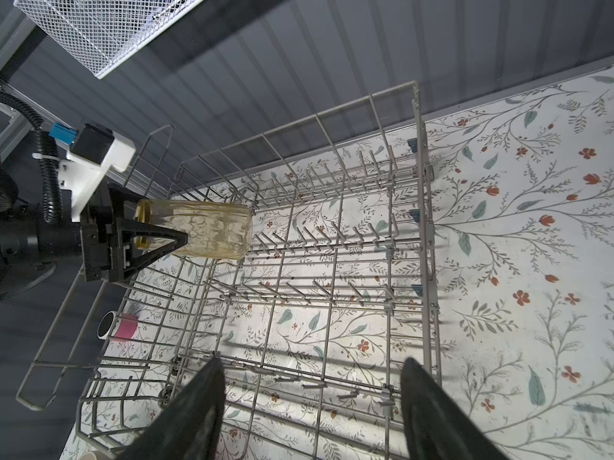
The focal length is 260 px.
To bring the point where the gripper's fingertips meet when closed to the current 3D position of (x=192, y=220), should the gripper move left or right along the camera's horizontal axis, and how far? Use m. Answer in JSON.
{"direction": "left", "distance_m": 0.150}

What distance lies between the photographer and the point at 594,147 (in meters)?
0.339

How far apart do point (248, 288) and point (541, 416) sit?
0.424m

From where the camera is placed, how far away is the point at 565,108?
378 millimetres

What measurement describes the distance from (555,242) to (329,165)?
0.400 meters

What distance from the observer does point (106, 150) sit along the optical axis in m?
0.256

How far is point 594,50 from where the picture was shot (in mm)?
393

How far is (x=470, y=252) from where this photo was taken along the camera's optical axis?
14.23 inches

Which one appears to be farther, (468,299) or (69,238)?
(468,299)

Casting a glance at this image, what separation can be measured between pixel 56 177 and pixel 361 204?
1.374 ft

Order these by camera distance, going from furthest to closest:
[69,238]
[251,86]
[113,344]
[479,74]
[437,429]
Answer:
1. [113,344]
2. [251,86]
3. [479,74]
4. [69,238]
5. [437,429]

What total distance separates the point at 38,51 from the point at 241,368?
2.360ft

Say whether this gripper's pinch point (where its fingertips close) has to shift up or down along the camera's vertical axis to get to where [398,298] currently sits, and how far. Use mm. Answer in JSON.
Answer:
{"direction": "down", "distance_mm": 46}

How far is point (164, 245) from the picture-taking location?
32.2 cm

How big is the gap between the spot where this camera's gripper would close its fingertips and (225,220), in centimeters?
30.2

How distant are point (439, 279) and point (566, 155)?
9.48 inches

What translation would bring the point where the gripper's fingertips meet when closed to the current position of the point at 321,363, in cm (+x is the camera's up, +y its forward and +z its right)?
(-14.4, 30.7, 2.1)

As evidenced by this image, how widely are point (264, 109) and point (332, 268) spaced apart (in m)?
0.367

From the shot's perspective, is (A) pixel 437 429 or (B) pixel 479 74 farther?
(B) pixel 479 74

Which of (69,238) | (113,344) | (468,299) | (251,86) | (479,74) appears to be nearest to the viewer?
(69,238)

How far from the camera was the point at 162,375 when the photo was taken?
1.826ft

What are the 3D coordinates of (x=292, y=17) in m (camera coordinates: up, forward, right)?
(0.325, 0.414, -0.024)

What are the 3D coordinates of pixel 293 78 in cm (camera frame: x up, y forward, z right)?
(28.1, 50.4, -2.6)

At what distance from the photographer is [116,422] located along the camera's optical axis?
56.4 cm

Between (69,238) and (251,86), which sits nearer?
(69,238)

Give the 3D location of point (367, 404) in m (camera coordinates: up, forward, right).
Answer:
(-0.219, 0.348, 0.080)

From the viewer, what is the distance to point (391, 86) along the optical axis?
0.490m
